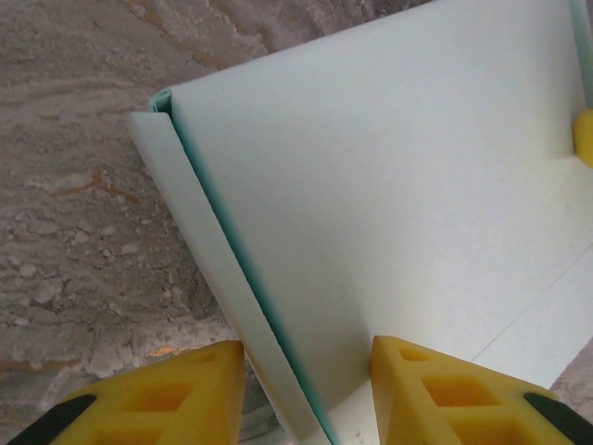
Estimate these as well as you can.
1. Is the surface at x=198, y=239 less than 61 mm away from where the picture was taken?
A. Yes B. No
B.
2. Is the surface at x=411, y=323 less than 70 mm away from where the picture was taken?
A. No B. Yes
A.
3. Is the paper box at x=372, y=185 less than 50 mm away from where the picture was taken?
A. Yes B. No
B.
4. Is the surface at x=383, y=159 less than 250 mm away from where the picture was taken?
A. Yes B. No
A.
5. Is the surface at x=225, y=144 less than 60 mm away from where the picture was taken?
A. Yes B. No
B.
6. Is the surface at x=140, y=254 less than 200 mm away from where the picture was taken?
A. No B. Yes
B.
